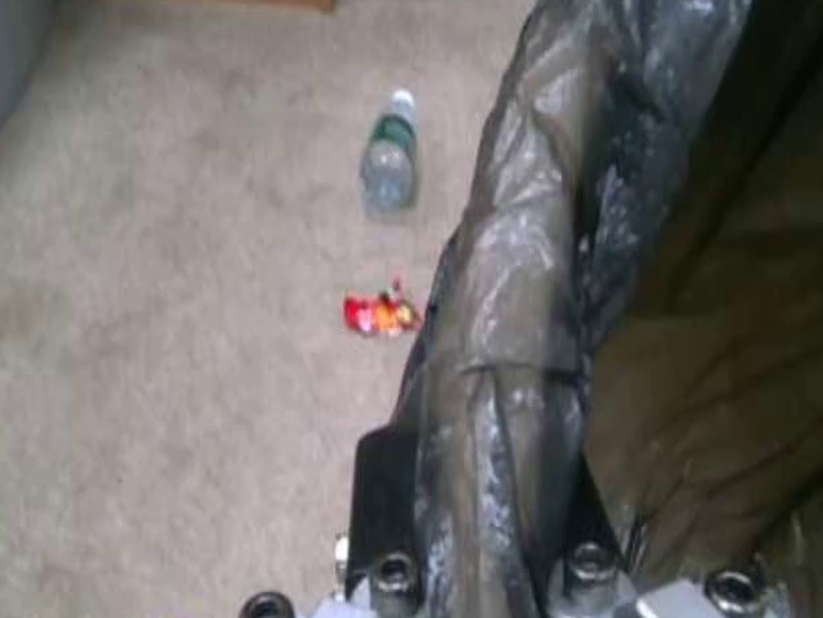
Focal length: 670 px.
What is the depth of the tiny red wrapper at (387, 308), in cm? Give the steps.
Real size ≈ 7.7 cm
Edges: (343, 319), (412, 303)
Size in pixels = √((412 - 343)² + (319 - 303)²) = 71 px
Distance from the camera = focal length × real size / size in pixels = 670 × 7.7 / 71 = 72.7 cm
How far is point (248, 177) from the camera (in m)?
0.867
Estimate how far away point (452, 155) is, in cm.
92.4
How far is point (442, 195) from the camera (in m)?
0.867
